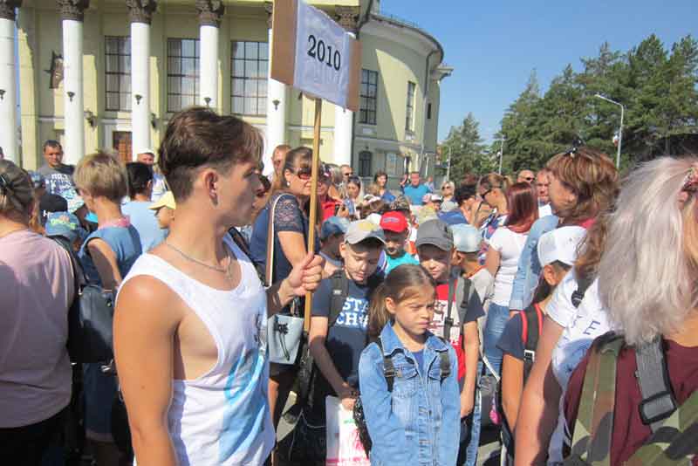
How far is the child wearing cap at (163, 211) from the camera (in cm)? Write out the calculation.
Edges: (167, 190), (167, 231)
Actual size ≈ 30.2 cm
Apparent size = 231 − 190 = 41 px
Focal length ≈ 480 px
Depth = focal length × actual size ÷ apparent size = 480 × 30.2 ÷ 41 = 353.6 cm
